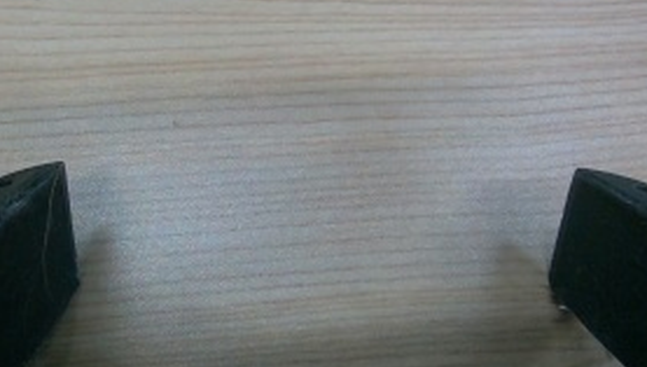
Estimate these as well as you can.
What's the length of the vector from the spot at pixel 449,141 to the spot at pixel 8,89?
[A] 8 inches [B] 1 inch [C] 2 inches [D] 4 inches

[D]

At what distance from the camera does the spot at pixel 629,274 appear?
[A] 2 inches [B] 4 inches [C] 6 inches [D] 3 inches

[D]

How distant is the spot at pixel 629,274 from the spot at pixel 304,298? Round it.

2 inches

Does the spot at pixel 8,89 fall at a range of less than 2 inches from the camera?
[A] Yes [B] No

[B]

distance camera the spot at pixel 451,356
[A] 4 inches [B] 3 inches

[A]

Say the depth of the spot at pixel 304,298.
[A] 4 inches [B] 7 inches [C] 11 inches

[A]

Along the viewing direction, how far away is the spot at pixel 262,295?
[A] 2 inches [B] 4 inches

[B]

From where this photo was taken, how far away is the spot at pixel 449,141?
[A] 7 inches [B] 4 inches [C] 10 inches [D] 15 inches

[B]

